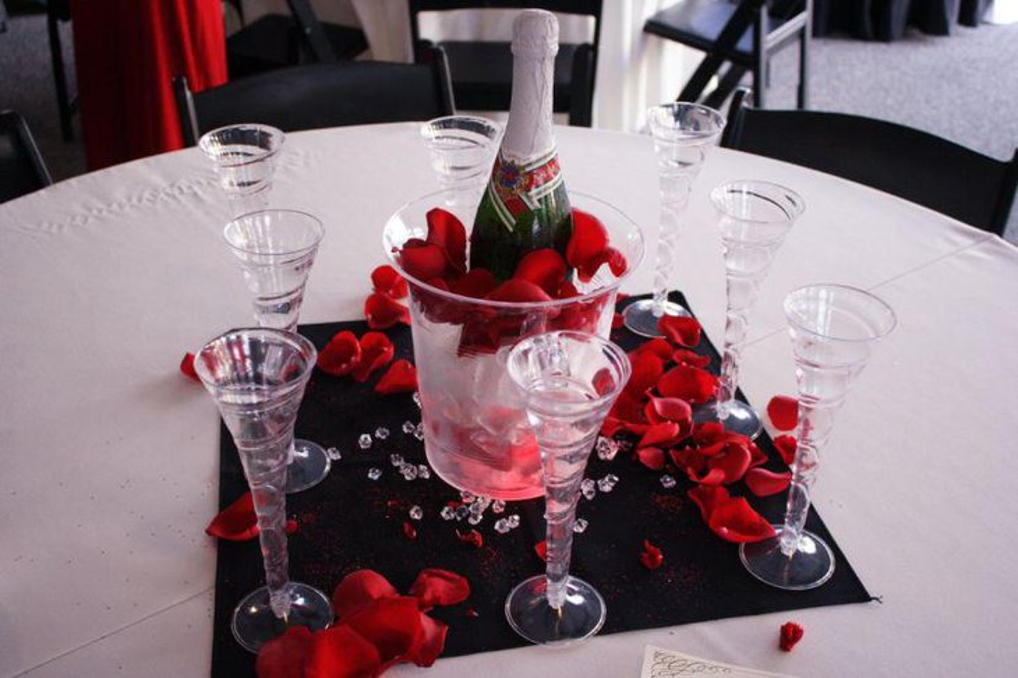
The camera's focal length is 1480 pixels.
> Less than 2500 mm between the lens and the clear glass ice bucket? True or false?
true
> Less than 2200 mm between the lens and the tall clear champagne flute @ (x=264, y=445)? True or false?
true
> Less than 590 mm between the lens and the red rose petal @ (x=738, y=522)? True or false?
false
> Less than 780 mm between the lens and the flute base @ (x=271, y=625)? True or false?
false
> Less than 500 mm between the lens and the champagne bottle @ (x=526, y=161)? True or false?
false
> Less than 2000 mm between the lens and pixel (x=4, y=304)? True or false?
true
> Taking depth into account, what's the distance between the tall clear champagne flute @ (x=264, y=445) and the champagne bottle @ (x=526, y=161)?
321 mm
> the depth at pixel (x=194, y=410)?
1226 mm
